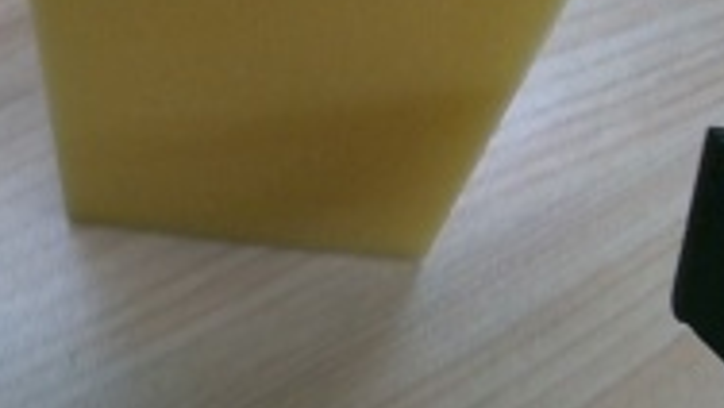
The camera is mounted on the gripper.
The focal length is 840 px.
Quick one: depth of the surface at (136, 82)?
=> 12.0 cm.
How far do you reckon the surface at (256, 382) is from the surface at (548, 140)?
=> 8.4 cm.
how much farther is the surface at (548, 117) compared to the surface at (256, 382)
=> 4.3 cm.
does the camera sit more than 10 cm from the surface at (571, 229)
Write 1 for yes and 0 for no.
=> 1
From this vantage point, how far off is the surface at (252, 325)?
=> 15.6 cm.
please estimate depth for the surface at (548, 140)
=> 19.1 cm.
